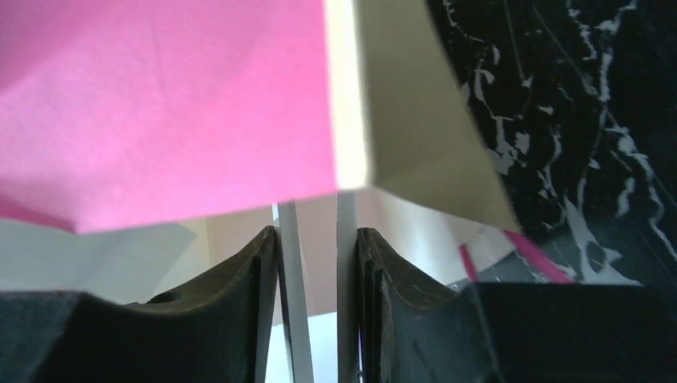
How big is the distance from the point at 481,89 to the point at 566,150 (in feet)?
0.134

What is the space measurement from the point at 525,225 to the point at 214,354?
11.4 cm

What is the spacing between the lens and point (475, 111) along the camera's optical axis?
0.443ft

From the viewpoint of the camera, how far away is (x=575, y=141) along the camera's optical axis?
9.7cm

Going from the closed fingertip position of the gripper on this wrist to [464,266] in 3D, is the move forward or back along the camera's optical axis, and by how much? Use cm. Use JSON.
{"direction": "forward", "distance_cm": 2.1}

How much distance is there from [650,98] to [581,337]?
0.241 ft

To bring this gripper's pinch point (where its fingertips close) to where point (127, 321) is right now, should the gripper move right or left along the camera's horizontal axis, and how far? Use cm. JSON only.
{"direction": "left", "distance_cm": 1.8}

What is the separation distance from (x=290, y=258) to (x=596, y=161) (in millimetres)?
98

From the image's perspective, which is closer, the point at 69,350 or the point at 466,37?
the point at 69,350

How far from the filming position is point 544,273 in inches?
4.94

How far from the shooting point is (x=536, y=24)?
9.7 centimetres

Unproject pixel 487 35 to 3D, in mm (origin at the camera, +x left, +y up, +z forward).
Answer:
(-50, 54, 117)

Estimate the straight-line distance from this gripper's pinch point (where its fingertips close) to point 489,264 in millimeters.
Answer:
79

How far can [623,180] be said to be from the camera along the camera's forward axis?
8.7 centimetres

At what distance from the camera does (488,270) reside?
0.160 m

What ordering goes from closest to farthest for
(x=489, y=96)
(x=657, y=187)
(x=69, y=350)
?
(x=69, y=350)
(x=657, y=187)
(x=489, y=96)

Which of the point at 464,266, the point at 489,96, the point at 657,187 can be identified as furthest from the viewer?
the point at 464,266

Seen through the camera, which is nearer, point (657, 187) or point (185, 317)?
point (185, 317)

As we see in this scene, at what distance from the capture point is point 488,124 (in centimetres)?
13.0

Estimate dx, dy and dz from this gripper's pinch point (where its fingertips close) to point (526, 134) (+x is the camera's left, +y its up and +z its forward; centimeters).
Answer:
(-7.0, 3.7, -3.6)

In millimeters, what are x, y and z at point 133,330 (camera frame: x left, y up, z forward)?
(26, -17, 44)

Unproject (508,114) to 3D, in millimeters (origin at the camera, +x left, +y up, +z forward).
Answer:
(-58, 28, 118)

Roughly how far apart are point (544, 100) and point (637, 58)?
0.028m

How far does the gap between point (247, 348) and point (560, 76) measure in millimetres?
110

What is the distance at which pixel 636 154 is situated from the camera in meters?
0.082

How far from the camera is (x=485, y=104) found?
128mm

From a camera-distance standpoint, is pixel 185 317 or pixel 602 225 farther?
pixel 602 225
